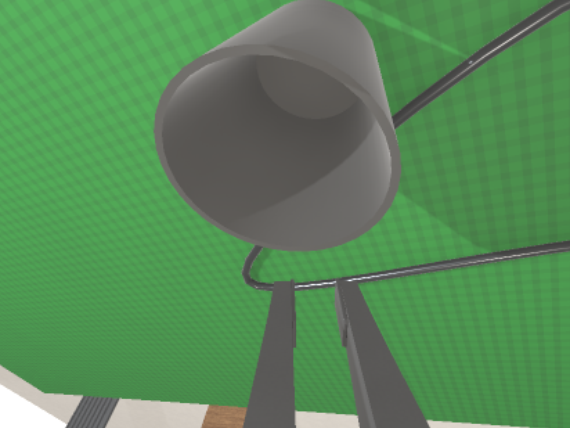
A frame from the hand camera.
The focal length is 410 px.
Pixel (132, 42) — depth? Answer in cm. Roughly is fine. Return JSON.
Answer:
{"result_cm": 21}
What distance is pixel (563, 183) from the camera at? Answer in cm. Roughly is fine. Return JSON.
Answer:
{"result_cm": 21}
Checking: how far is pixel (442, 15) from my camera right now? Answer in cm. Roughly is fine. Return JSON.
Answer:
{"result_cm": 17}
whether the cup @ (284, 130) is farther from the viewer than pixel (497, 241)
Return JSON.
Answer:
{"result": false}
